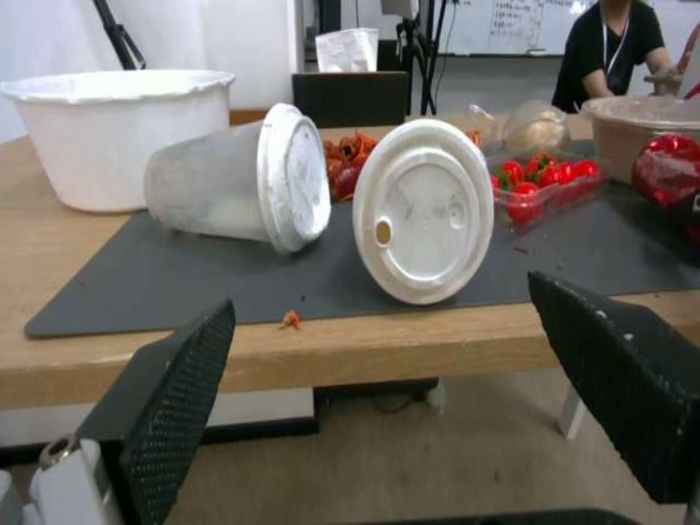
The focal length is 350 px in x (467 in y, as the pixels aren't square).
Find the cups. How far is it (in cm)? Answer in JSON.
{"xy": [424, 212], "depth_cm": 21.6}
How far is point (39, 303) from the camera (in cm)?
25.9
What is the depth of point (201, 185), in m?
0.282
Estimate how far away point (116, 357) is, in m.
0.218
